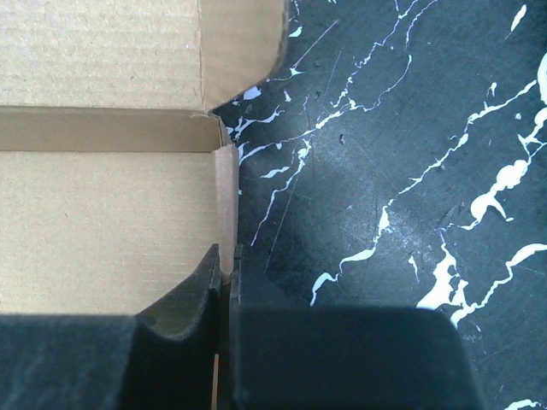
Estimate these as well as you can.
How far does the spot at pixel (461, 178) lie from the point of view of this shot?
15.4 cm

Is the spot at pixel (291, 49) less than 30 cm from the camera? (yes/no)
yes

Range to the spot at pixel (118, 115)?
11.2 cm

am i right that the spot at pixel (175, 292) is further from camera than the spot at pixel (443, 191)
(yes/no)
no

